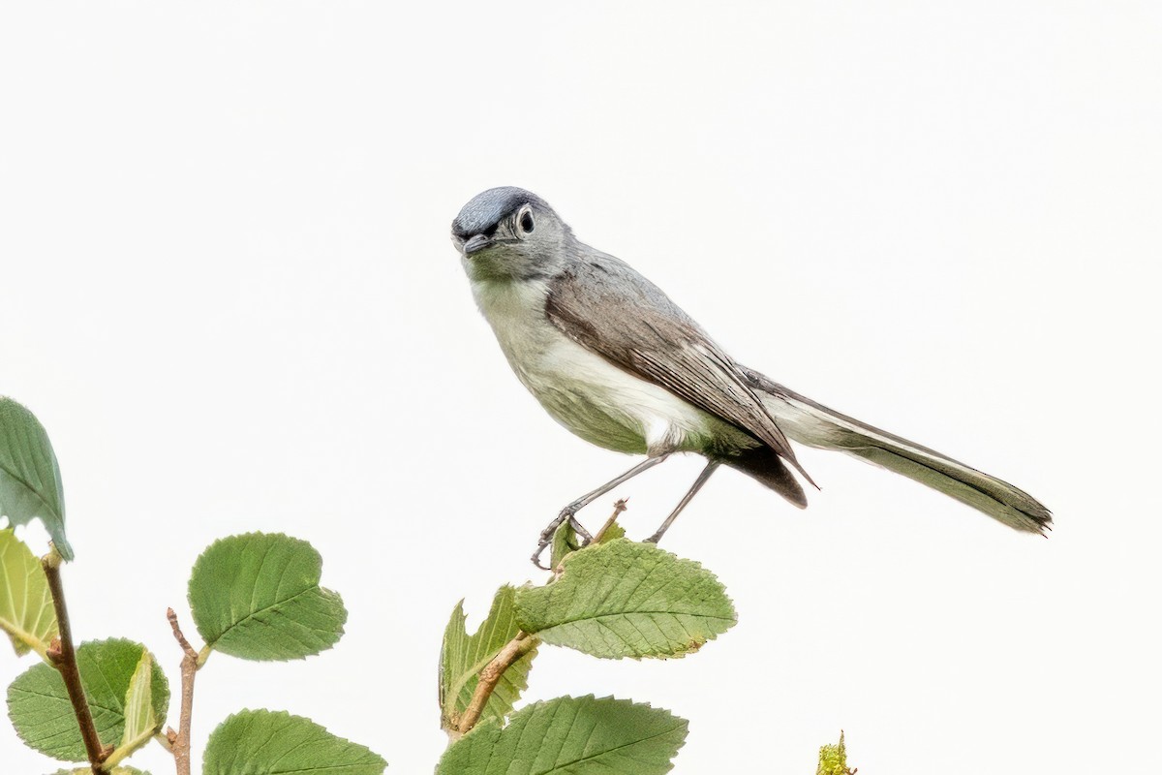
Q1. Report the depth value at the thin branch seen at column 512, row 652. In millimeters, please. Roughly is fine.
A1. Approx. 226 millimeters.

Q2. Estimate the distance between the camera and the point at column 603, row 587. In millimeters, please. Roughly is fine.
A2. Approx. 220 millimeters.

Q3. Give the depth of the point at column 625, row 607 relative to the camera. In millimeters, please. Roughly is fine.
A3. Approx. 221 millimeters.

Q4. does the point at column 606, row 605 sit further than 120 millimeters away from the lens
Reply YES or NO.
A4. YES.

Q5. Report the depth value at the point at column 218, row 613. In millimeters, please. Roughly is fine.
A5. Approx. 219 millimeters.

